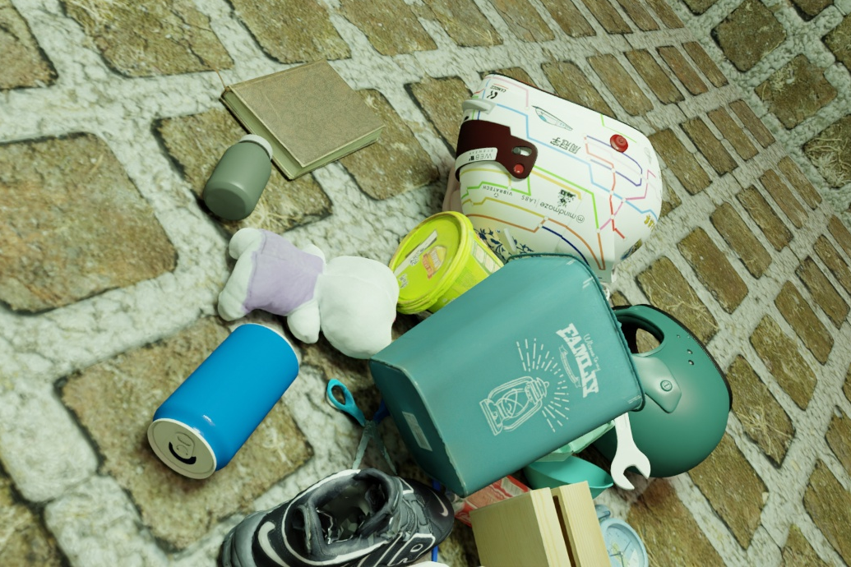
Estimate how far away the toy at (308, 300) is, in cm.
85.6
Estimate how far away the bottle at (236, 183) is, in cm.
88.7
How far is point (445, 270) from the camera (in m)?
0.917
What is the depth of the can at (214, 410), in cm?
71.1
